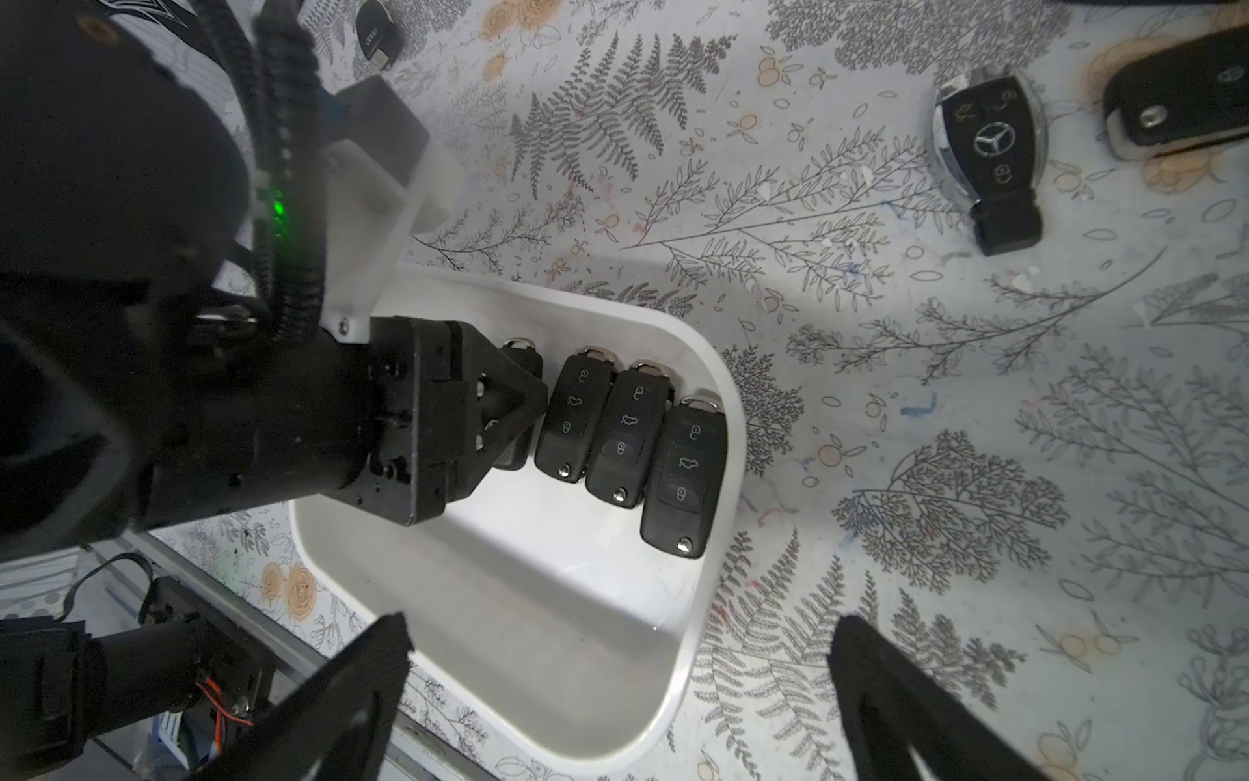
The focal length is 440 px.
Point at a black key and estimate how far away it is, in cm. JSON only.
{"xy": [631, 421], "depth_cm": 21.8}
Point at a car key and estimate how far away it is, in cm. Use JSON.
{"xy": [687, 473], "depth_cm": 20.2}
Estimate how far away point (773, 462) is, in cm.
20.4
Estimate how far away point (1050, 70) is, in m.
0.181
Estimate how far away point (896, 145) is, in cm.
20.2
